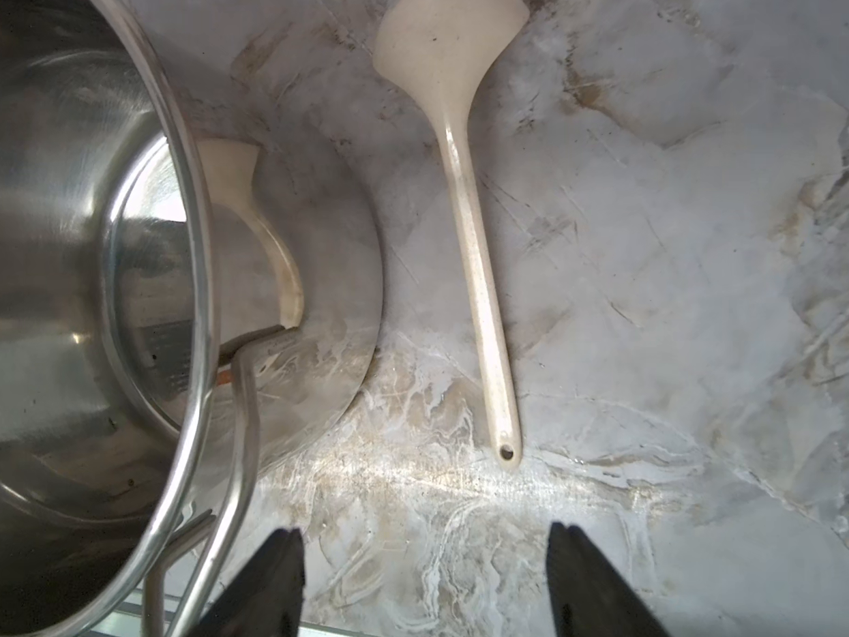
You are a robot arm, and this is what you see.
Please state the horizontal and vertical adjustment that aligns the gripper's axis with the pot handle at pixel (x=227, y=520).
Left 62 millimetres and down 34 millimetres
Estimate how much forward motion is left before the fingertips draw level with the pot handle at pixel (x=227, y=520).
33 millimetres
